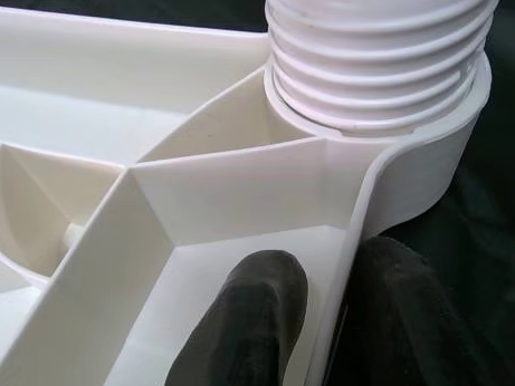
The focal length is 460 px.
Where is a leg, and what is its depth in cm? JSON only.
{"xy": [380, 40], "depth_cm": 8.9}
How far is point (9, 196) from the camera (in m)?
0.132
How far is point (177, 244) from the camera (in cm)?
14.3
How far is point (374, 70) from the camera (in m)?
0.094
